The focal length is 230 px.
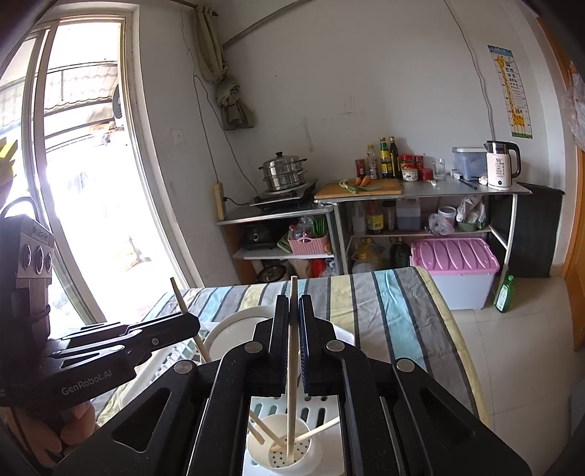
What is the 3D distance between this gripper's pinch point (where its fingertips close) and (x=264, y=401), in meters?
0.231

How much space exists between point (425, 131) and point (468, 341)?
1.247m

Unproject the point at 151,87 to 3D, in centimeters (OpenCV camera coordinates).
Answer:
(-77.0, -87.8, 83.4)

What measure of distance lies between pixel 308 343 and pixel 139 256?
4.056 meters

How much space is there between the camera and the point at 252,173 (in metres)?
1.645

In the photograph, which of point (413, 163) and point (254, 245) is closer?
point (413, 163)

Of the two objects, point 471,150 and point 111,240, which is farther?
point 111,240

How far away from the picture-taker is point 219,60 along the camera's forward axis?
1.095m

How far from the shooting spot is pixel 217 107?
1.323 m

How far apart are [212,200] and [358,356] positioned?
1393mm

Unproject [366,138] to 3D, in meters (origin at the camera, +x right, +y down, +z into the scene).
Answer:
(0.483, -0.683, 1.266)

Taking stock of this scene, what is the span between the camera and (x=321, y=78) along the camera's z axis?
118.1cm

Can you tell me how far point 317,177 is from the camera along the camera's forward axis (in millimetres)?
1498

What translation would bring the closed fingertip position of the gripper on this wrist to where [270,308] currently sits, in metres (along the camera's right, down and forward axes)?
(-0.033, 0.062, 0.217)

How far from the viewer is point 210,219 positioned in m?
1.318

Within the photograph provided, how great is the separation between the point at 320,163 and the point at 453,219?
0.956 meters

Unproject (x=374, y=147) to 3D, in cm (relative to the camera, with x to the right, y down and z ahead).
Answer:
(53.0, -62.2, 126.8)

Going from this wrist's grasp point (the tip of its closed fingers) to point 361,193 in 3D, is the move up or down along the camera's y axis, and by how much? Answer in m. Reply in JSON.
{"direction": "up", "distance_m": 0.284}

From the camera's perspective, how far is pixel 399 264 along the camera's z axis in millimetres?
1380

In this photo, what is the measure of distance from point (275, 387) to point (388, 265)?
154.9cm

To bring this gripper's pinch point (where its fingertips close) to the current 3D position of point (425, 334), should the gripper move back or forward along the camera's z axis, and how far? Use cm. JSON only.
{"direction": "forward", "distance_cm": 17.0}

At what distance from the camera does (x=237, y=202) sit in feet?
5.078

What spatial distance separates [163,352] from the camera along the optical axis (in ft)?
1.256

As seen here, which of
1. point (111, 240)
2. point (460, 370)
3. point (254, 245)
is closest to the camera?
point (460, 370)

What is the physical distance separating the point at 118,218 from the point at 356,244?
3.230 metres

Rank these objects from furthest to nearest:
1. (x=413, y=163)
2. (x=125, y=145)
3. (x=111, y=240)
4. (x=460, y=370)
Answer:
(x=111, y=240)
(x=125, y=145)
(x=413, y=163)
(x=460, y=370)

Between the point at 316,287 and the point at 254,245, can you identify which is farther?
the point at 254,245
